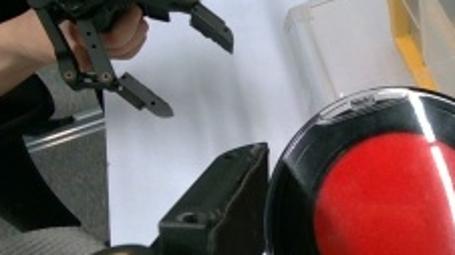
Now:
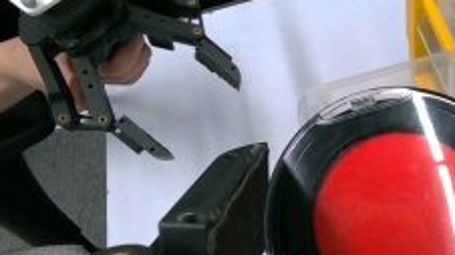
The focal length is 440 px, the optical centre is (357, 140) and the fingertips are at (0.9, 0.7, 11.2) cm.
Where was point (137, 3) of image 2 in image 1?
out of view
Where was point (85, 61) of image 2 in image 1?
[88, 23]
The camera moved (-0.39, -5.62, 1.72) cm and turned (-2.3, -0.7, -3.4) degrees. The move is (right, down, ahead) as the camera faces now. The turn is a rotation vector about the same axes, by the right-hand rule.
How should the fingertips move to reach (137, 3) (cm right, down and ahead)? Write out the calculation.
In image 1: out of view, so can't triangulate
Depth ≈ 30.1 cm
Right of the camera ≈ -15.2 cm
Down from the camera ≈ -9.5 cm
Offset = (right, down, depth) - fingertips = (-15.2, -9.5, 30.1) - (0.9, 0.7, 11.2) = (-16.1, -10.2, 18.9) cm
If I closed now, would that point be between the fingertips? no
